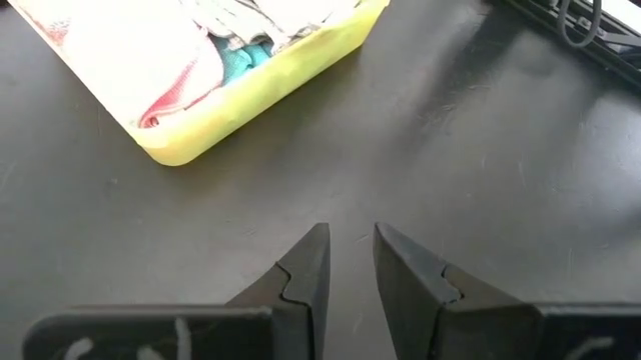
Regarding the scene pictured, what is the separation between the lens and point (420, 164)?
0.280m

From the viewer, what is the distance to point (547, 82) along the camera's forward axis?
353mm

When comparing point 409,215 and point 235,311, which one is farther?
point 409,215

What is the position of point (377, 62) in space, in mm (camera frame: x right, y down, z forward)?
(53, -118, 317)

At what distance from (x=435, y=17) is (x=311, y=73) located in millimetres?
180

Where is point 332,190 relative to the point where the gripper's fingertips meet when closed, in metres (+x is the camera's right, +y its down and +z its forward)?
(-0.003, -0.013, 0.145)

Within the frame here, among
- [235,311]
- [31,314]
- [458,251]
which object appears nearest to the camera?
[235,311]

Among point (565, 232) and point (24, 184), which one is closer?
point (24, 184)

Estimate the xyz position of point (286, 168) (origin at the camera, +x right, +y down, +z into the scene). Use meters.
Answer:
(-0.028, -0.011, 0.255)

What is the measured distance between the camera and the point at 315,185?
25.4cm

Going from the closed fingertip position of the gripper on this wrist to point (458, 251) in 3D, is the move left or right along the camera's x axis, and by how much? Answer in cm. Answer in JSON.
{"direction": "right", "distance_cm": 9.6}

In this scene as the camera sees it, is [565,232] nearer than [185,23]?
No

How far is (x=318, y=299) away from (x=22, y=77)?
305mm

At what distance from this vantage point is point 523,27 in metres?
0.383

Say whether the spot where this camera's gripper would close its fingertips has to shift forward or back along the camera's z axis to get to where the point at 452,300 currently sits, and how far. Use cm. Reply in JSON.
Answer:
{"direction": "back", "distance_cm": 5.1}

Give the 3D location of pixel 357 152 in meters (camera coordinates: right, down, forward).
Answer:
(0.028, -0.026, 0.273)

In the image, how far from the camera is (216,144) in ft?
0.829

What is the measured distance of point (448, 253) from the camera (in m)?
0.252

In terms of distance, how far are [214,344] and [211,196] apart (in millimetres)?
211

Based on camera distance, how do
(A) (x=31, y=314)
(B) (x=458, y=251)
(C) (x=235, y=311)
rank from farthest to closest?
(B) (x=458, y=251)
(A) (x=31, y=314)
(C) (x=235, y=311)

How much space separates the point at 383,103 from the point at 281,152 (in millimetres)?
108

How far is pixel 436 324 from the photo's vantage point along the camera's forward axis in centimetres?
6.1

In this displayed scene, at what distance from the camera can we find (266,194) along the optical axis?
0.244 metres

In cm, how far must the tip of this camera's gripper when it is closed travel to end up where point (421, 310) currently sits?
4.4

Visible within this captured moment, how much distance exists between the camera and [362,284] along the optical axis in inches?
9.08

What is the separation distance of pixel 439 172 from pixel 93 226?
0.264m

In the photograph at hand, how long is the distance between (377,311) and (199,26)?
235 mm
